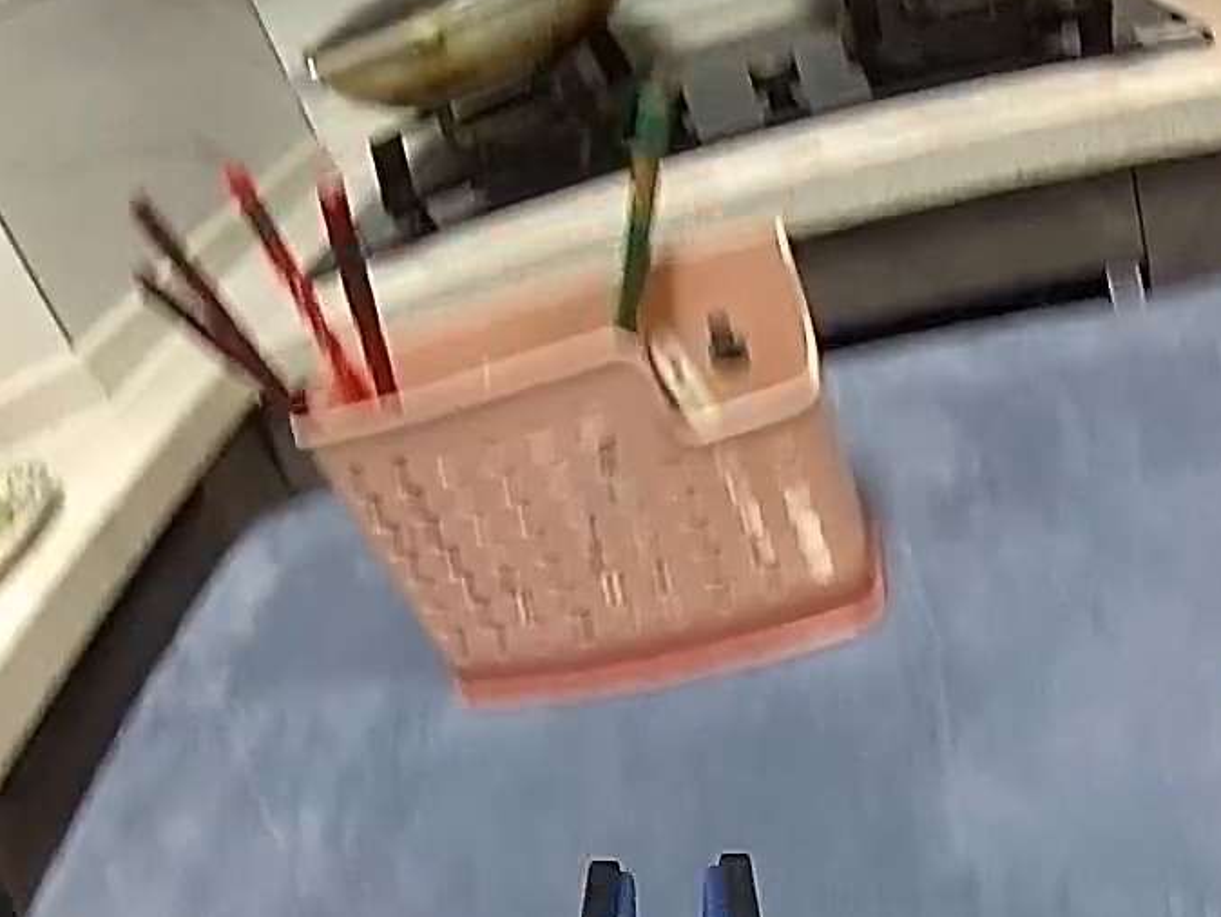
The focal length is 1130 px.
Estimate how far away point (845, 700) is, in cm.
40.2
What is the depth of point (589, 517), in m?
0.397
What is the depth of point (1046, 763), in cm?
34.8
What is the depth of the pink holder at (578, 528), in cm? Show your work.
True span ≈ 16.0 cm
Edge pixels: (527, 290), (641, 685)
Apparent span = sqrt((641 - 527)^2 + (685 - 290)^2) = 411 px
Depth = focal length * true span / apparent span = 1130 * 16.0 / 411 = 44.0 cm
